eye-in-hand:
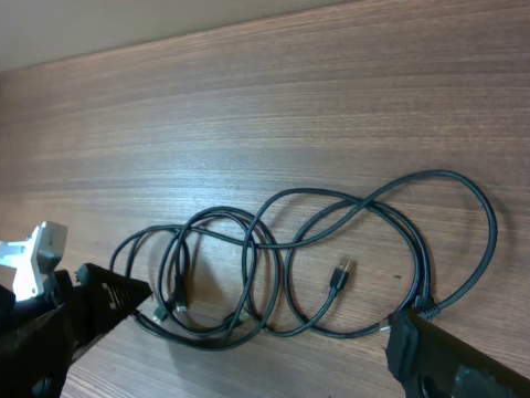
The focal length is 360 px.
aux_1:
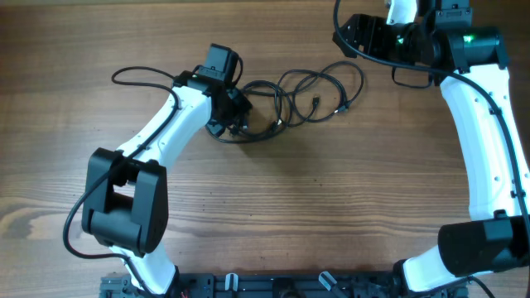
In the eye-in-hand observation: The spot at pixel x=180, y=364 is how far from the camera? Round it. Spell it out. sixteen inches
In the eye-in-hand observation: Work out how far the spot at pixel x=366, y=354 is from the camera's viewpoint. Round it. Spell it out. thirteen inches
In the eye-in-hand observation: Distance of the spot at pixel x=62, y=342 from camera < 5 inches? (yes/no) yes
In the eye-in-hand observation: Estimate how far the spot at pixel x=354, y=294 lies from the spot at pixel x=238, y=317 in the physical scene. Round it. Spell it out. five inches
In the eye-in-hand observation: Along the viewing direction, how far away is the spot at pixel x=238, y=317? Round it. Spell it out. fifteen inches
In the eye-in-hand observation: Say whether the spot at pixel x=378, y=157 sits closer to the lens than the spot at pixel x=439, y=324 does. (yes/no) no
